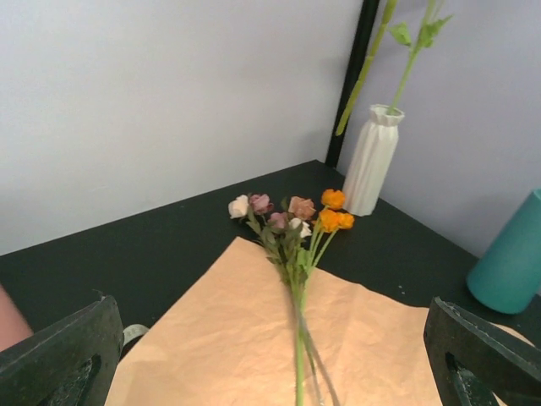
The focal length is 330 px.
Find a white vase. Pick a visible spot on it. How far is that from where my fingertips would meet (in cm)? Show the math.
Where the fingertips would meet: at (273, 319), depth ≈ 9.6 cm
White vase: at (378, 137), depth ≈ 65.9 cm
Forward = object depth - fingertip depth = 65.9 - 9.6 = 56.3 cm
Right of the fingertips ≈ 21.2 cm
Down from the fingertips ≈ -16.8 cm
Distance = √(forward² + right² + down²) = √(56.3² + 21.2² + (-16.8)²) = 62.5 cm
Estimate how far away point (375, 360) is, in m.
0.47
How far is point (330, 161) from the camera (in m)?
1.00
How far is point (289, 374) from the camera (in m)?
0.44
